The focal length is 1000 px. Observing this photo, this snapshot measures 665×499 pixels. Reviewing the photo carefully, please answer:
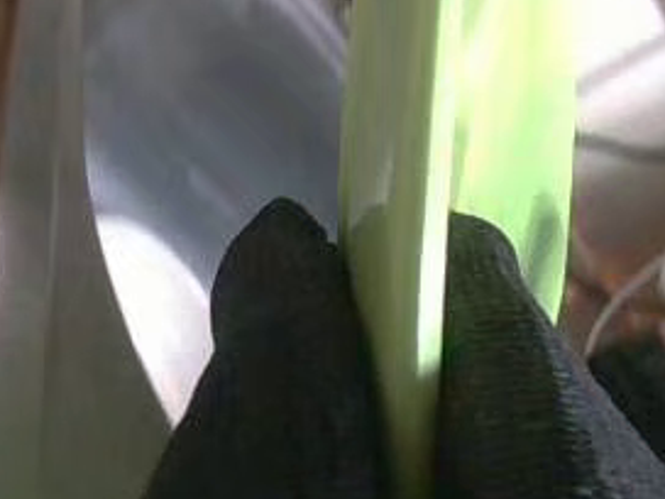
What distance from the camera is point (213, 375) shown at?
71mm

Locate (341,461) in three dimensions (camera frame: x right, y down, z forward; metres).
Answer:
(0.000, 0.013, 0.063)

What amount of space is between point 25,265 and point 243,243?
117 millimetres

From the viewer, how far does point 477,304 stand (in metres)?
0.073

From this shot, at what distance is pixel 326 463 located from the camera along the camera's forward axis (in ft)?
0.206

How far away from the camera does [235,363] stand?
0.070 meters

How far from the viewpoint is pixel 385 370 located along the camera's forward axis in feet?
0.232

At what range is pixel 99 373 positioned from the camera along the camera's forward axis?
195 millimetres

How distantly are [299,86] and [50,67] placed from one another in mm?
326

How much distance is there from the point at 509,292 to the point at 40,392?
0.123m

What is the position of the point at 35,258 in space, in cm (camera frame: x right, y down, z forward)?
(-6.0, 0.2, 19.6)

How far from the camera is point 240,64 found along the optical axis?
541mm

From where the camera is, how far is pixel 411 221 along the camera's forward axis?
7.2 cm

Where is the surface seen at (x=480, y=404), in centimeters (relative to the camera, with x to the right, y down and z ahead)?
(1.0, 1.0, 6.7)

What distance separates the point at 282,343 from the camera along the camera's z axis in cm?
7.1

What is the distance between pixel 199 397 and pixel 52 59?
194 millimetres

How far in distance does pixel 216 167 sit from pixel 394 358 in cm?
52.2
